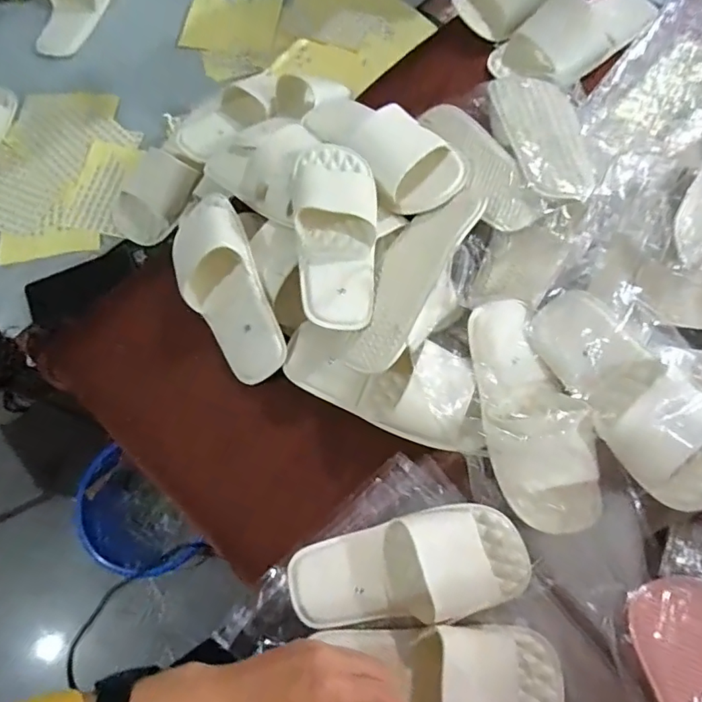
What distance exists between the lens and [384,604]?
1.577 ft

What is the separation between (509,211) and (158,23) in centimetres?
82.1

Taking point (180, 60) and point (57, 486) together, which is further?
point (57, 486)

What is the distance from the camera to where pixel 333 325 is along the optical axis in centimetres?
53.5

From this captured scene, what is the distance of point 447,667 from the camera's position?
0.42 meters

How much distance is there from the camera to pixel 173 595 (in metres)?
1.21

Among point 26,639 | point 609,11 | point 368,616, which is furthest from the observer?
point 26,639

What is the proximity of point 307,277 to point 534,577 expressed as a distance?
1.258 ft

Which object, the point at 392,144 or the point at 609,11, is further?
the point at 609,11

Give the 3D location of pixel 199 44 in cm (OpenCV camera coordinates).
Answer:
(-27.5, -55.3, 93.6)

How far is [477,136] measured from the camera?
2.122 feet

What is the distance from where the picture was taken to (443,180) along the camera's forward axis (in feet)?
2.02

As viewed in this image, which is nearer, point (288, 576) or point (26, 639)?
point (288, 576)

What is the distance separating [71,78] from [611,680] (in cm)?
116.9

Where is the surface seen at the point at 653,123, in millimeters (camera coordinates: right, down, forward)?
(409, -306, 704)

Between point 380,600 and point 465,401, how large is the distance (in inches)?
8.55

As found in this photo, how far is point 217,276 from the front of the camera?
23.46 inches

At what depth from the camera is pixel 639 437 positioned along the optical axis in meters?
0.47

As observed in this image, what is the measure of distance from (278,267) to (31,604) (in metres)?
1.21

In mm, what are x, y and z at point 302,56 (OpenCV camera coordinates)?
(-84, -509, 897)

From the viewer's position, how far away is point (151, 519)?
1.09m

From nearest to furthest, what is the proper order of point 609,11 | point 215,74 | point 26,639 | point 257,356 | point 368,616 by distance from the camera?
point 368,616
point 257,356
point 609,11
point 215,74
point 26,639

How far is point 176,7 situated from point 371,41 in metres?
0.39
